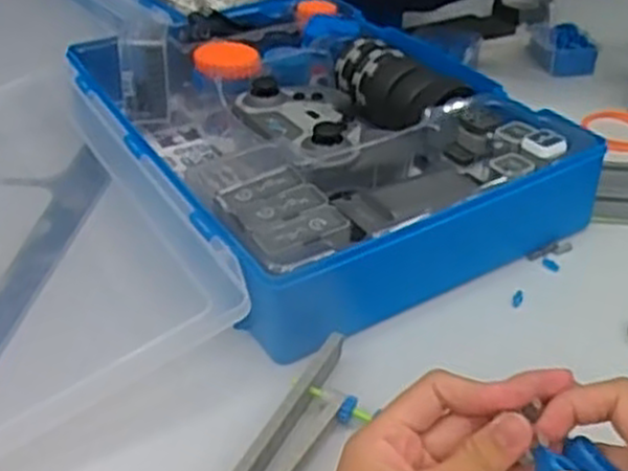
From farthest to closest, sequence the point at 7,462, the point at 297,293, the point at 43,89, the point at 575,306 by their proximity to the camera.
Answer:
1. the point at 43,89
2. the point at 575,306
3. the point at 297,293
4. the point at 7,462

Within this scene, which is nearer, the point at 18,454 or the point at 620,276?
the point at 18,454

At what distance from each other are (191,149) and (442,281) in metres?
0.26

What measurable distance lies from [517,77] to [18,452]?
0.59m

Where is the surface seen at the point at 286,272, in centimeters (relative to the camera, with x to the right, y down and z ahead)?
(-1.5, 2.0, 43.7)

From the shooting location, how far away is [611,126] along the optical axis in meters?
0.69

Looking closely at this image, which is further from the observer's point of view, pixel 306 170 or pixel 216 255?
pixel 306 170

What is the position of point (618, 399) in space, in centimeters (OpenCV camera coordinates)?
(12.5, 6.7, 32.7)

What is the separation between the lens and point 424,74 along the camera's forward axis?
0.62 m

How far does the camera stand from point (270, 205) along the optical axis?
0.48 metres

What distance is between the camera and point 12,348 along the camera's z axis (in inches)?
18.85

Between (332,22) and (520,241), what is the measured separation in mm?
293

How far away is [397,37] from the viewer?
27.02 inches

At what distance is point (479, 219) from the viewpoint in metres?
0.50

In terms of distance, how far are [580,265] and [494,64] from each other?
34.2 centimetres

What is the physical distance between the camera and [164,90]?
2.135 ft

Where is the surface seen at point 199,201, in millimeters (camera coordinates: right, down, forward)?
(-69, -20, 490)

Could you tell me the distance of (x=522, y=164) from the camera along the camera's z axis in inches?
20.61

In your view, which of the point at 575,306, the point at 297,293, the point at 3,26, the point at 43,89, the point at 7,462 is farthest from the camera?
the point at 3,26

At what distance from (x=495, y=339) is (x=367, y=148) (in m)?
0.16

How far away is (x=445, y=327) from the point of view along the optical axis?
49.4 cm

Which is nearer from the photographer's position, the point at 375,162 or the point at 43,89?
the point at 375,162

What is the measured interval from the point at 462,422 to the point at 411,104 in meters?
0.31
